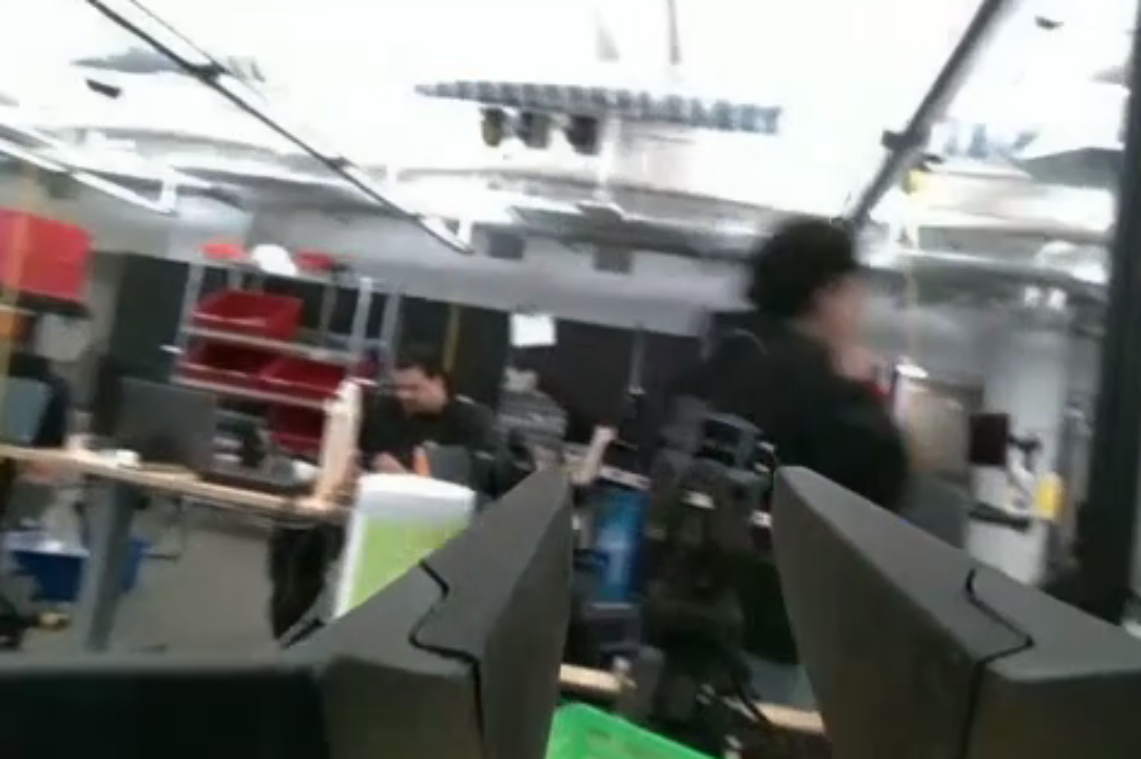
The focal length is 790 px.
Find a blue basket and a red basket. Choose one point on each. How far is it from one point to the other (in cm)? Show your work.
Blue basket: pixel (54, 566), depth ≈ 289.0 cm
Red basket: pixel (238, 313), depth ≈ 500.4 cm
Gap in the image plane ≈ 114.7 cm
Depth gap = 500.4 − 289.0 = 211.4 cm
Distance = √(gap in the image plane² + depth gap²) = √(114.7² + 211.4²) = 240.5 cm
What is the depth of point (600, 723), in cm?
64.5
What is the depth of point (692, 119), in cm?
397.9
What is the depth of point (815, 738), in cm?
74.4
